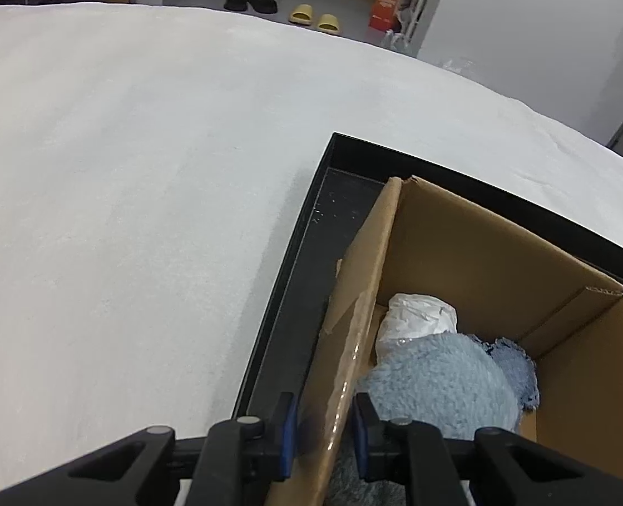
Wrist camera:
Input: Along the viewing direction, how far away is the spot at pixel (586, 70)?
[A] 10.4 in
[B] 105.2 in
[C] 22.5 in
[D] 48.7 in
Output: D
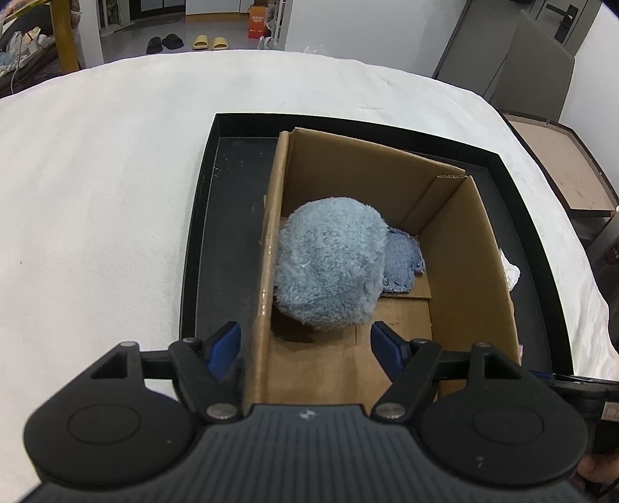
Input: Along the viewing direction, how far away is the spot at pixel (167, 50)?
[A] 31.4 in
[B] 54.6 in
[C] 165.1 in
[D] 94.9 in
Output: B
